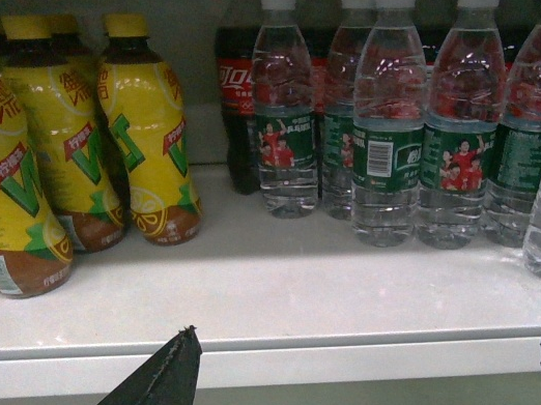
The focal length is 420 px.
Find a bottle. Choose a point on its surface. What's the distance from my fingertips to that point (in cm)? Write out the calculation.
Where the fingertips would meet: pixel (367, 347), depth ≈ 10.0 cm
Bottle: pixel (467, 83), depth ≈ 32.9 cm
Forward = object depth − fingertip depth = 32.9 − 10.0 = 22.9 cm
Right of the fingertips ≈ 9.9 cm
Down from the fingertips ≈ -15.7 cm
Straight-line distance = √(forward² + right² + down²) = √(22.9² + 9.9² + (-15.7)²) = 29.5 cm
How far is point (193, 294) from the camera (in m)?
0.349
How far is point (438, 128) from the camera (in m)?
0.354
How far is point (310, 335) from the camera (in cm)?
30.7
